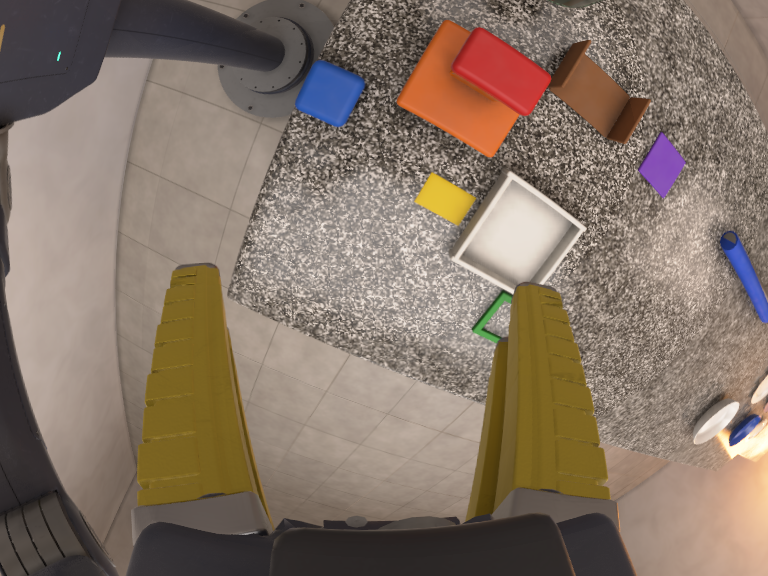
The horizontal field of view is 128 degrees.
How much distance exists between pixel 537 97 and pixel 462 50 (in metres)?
0.093

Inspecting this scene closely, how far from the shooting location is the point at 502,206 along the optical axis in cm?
56.0

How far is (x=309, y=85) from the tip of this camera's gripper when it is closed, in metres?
0.452

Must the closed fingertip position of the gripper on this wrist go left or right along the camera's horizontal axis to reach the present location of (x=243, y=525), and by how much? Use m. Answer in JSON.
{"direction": "left", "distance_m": 0.016}

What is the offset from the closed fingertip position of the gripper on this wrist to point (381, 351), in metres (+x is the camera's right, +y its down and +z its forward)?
(0.001, 0.127, 0.593)

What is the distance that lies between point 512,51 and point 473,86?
0.370ft

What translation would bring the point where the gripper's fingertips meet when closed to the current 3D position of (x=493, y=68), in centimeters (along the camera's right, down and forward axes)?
(11.9, -23.6, 14.3)

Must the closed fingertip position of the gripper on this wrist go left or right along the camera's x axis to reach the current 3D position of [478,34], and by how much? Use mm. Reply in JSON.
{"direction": "right", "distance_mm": 102}

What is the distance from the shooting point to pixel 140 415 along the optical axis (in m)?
2.534

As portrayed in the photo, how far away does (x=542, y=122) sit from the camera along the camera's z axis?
0.485 m

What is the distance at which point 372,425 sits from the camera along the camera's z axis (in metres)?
2.305

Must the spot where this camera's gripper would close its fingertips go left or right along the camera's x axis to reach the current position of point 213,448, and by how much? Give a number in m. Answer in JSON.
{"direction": "left", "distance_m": 0.027}

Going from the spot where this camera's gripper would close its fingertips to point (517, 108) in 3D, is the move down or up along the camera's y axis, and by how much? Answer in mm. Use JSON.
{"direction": "up", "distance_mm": 202}

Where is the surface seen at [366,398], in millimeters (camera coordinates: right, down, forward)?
(-114, 719, 2155)

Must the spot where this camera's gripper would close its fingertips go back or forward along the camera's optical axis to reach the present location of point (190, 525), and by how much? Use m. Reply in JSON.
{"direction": "back", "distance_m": 0.105}

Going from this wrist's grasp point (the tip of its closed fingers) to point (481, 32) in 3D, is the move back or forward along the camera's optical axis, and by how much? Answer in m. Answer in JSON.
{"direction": "forward", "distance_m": 0.124}

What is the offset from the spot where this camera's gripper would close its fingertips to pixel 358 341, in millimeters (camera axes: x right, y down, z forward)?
(-48, 103, 581)

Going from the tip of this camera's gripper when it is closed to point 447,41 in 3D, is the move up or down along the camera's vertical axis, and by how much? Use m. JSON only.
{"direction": "up", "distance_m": 0.347}

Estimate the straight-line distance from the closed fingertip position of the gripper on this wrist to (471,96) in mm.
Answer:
410

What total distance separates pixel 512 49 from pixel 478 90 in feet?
0.393
